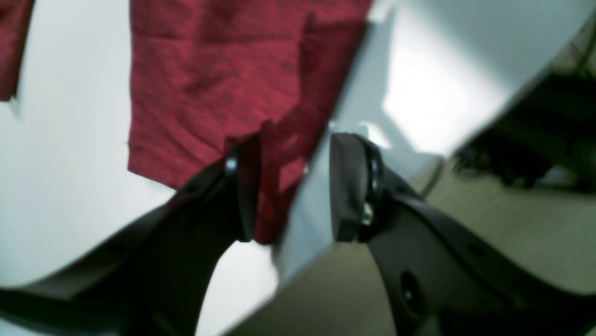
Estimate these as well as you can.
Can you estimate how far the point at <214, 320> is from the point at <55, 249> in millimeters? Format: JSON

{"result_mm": 200}

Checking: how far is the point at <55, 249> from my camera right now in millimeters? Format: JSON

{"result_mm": 262}

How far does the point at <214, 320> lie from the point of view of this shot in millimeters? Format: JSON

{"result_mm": 207}

